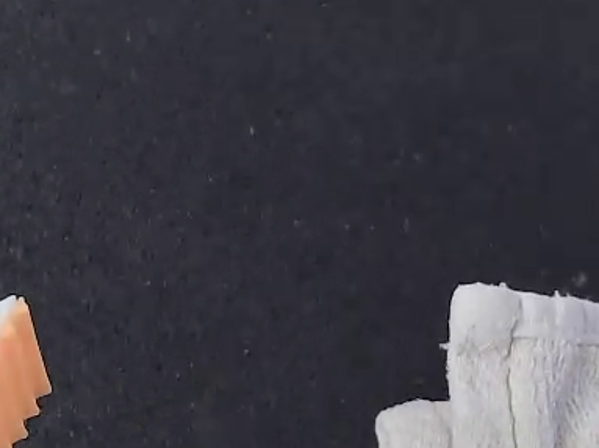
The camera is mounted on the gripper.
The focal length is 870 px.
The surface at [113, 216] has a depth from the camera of 8.9 in.
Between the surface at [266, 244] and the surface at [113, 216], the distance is 1.6 in.
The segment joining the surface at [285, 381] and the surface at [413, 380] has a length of 1.3 in.
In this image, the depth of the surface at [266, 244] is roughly 8.8 in.
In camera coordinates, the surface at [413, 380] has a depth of 8.4 in.
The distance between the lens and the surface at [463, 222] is 9.0 in.
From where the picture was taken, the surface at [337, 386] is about 8.4 in away.
